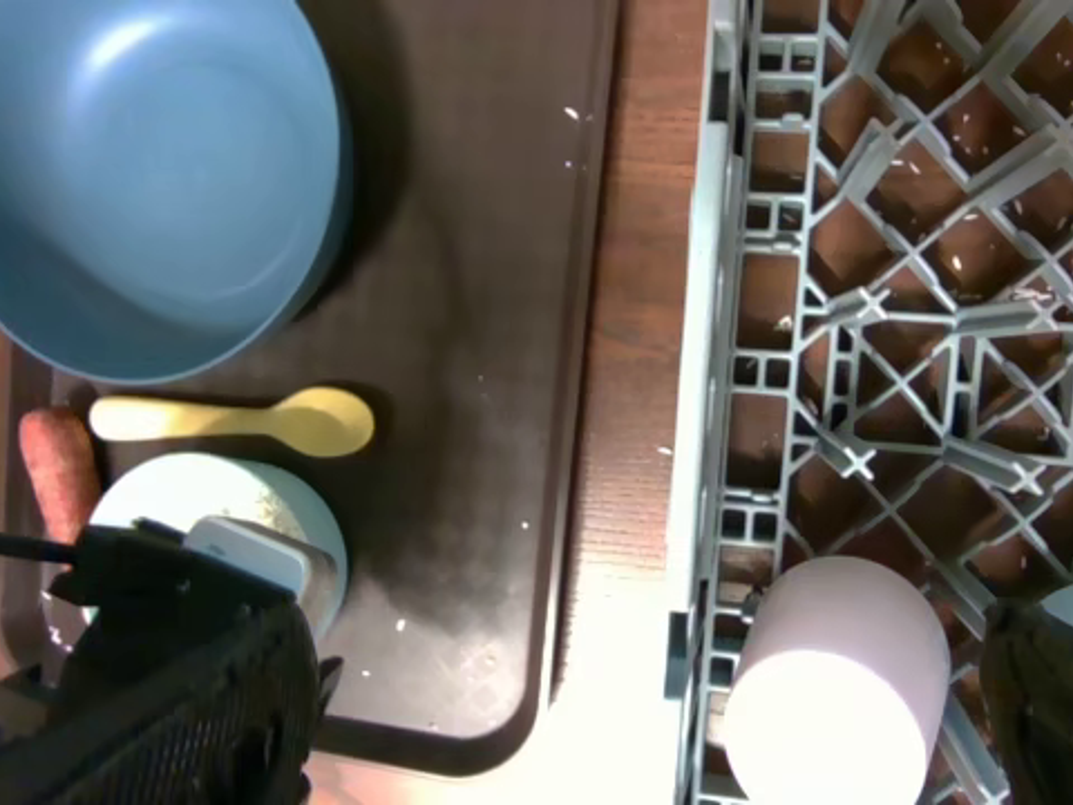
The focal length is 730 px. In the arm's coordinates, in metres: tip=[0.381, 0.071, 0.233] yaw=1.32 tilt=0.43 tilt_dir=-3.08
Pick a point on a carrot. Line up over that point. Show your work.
Carrot: pixel (54, 446)
Going straight down, the gripper lands at: (696, 500)
Error right in the picture ≈ -0.318 m
Error up in the picture ≈ 0.006 m
Picture right, in the arm's axes = (cos(yaw), sin(yaw)) = (cos(1.32), sin(1.32)) = (0.248, 0.969)
Picture up, in the arm's axes = (-sin(yaw), cos(yaw)) = (-0.969, 0.248)
Move = error right × picture right + error up × picture up = -0.318 × (0.248, 0.969) + 0.006 × (-0.969, 0.248) = (-0.085, -0.307) m
New position = tip + move = (0.381, 0.071) + (-0.085, -0.307) = (0.296, -0.236) m
Distance to move = √((-0.085)² + (-0.307)²) = 0.319 m
Already lined up (within 0.02 m)? 0.319 ≥ 0.02, so no
